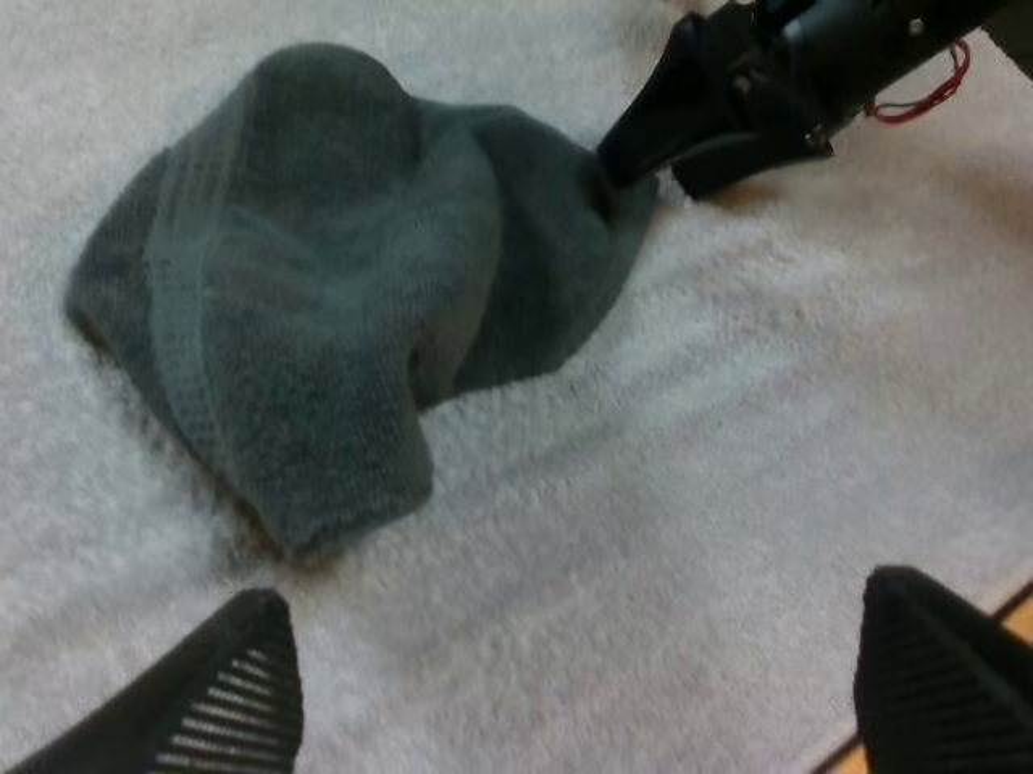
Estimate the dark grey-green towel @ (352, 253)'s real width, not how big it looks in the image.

6.2 inches

